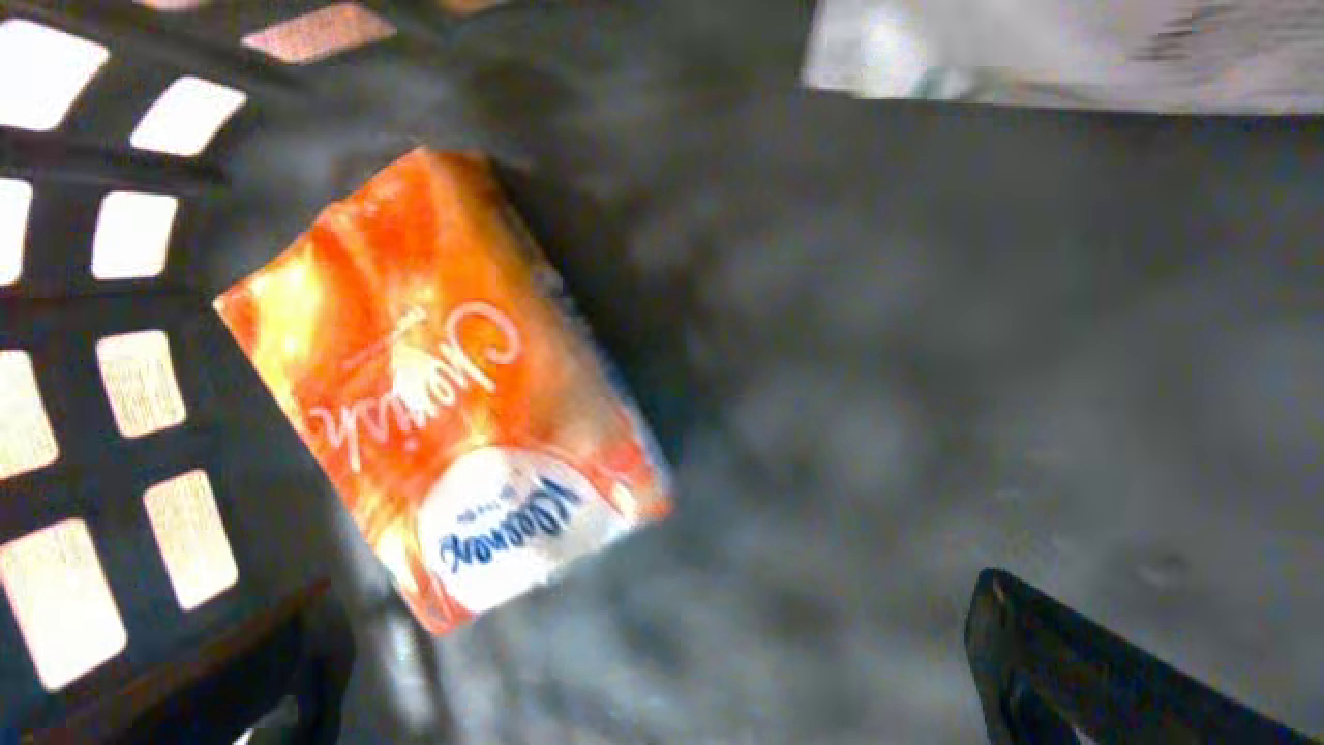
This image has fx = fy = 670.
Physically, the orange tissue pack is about 2.8 inches in length.
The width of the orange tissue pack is 2.0 inches.
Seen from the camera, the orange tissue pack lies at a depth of 4.3 inches.
